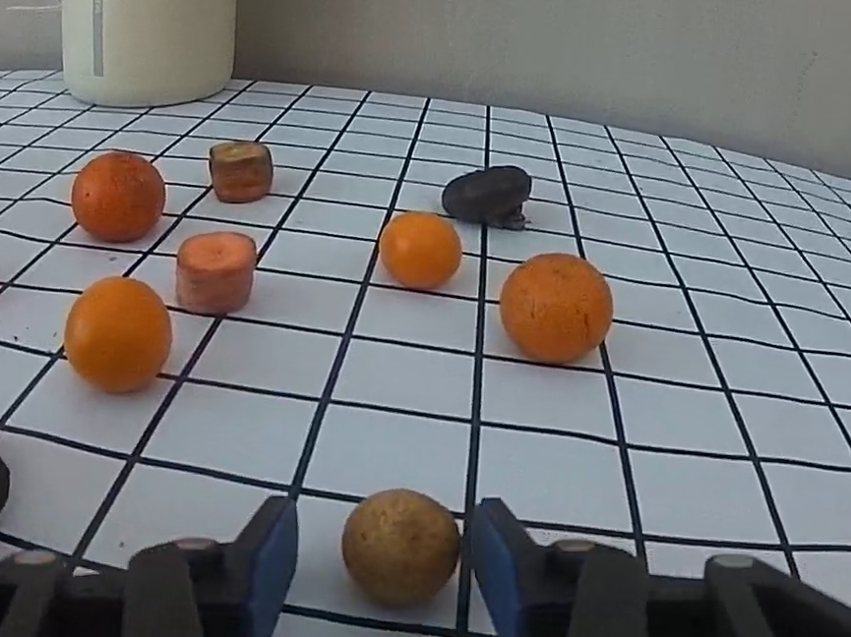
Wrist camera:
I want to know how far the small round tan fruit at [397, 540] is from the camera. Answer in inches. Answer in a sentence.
From the lens, the small round tan fruit at [397, 540] is about 5.9in away.

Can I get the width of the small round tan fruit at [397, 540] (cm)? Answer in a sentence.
The small round tan fruit at [397, 540] has a width of 2.6cm.

